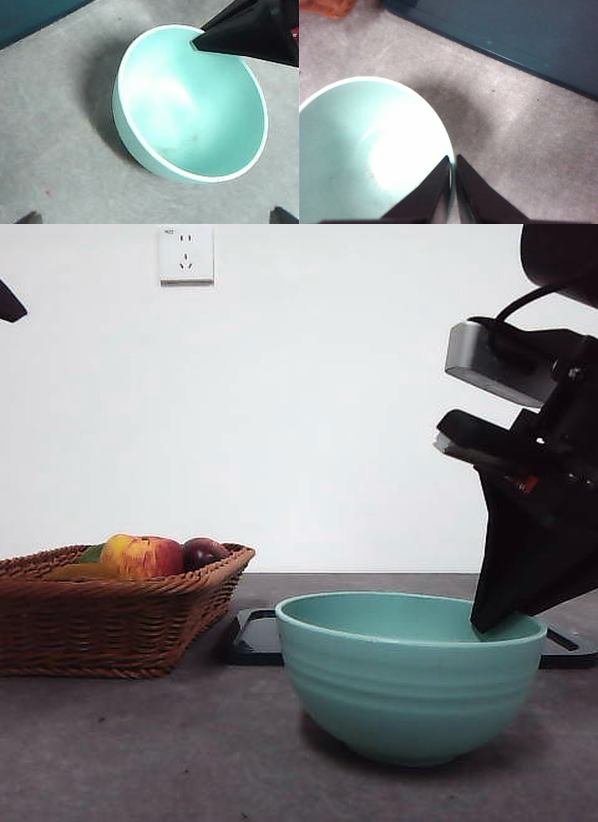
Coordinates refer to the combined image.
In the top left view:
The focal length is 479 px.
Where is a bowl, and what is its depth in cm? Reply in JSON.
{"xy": [190, 102], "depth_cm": 39.2}
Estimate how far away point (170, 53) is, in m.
0.377
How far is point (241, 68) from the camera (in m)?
0.367
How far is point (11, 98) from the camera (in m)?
0.337
